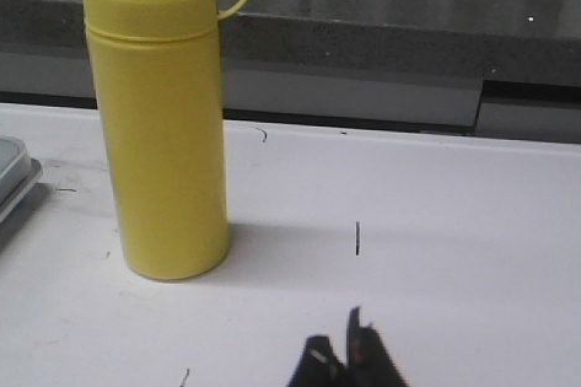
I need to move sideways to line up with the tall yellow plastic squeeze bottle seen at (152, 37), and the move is 85 mm to the left.
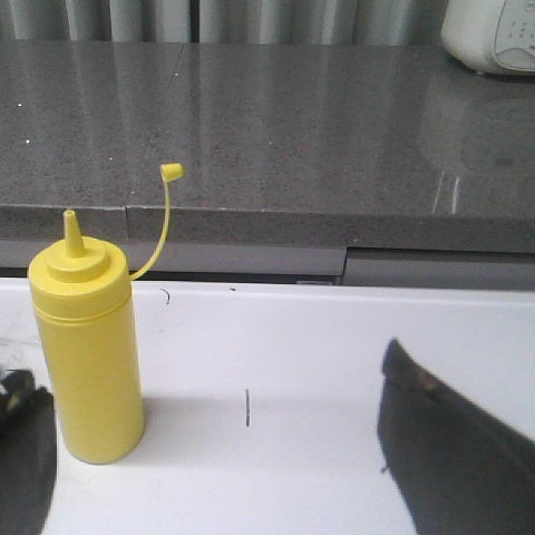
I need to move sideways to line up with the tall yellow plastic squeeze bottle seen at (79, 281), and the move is 77 mm to the left.
